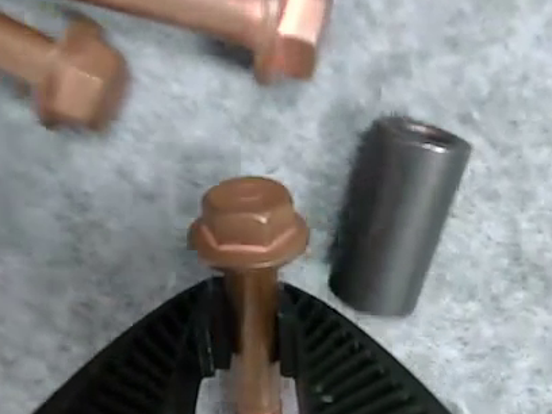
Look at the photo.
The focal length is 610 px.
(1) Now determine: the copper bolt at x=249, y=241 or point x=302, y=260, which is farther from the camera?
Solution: point x=302, y=260
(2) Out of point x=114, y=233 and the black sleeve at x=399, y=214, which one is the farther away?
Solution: point x=114, y=233
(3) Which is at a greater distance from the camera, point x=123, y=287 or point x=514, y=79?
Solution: point x=123, y=287
